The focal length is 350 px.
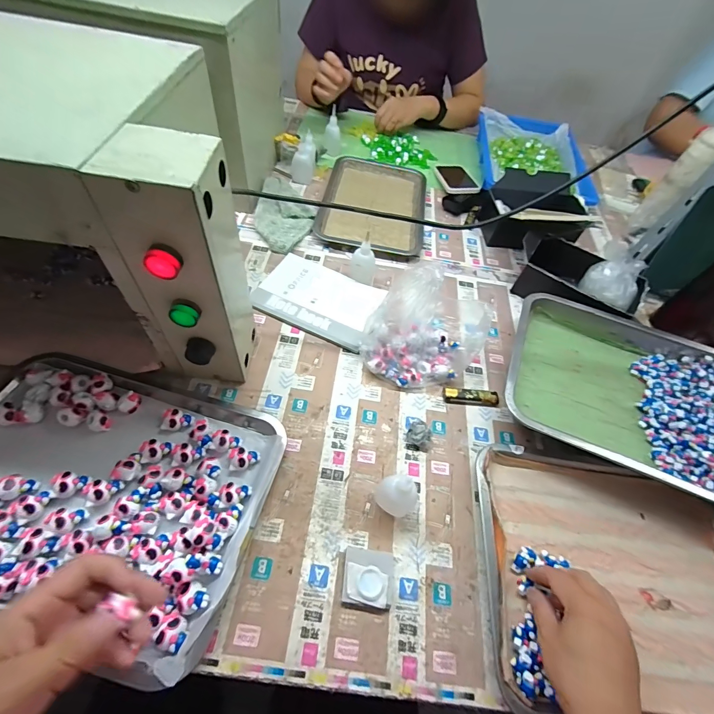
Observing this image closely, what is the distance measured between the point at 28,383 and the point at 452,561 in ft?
1.784

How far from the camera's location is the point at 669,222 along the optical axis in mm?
537

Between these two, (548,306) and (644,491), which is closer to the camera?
(644,491)

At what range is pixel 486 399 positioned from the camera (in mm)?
504

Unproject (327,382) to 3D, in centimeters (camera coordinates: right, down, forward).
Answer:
(-4.2, 3.6, 49.6)

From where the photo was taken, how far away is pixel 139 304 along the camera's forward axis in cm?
36.9

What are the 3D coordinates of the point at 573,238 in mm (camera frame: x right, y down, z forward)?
(424, -231, 692)

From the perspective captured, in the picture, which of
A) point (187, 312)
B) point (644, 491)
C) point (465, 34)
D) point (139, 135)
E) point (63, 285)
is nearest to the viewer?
point (139, 135)

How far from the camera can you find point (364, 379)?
0.508 meters

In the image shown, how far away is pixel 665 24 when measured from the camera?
1.619 metres

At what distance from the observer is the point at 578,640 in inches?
11.19

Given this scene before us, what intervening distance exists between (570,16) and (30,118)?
7.886 ft

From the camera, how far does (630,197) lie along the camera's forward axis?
0.817m

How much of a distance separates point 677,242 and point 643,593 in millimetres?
523

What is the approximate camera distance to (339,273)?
62.2 cm

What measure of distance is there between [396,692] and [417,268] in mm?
469

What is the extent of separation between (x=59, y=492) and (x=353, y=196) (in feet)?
2.262

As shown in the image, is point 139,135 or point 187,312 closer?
point 139,135

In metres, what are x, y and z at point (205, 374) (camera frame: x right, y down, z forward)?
(-0.196, 0.022, 0.459)

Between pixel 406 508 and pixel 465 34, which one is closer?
pixel 406 508

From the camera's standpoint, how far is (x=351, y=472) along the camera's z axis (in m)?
0.430

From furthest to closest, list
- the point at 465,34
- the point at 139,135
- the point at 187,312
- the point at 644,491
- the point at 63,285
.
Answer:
the point at 465,34, the point at 63,285, the point at 644,491, the point at 187,312, the point at 139,135

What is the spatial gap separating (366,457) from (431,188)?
0.644 m
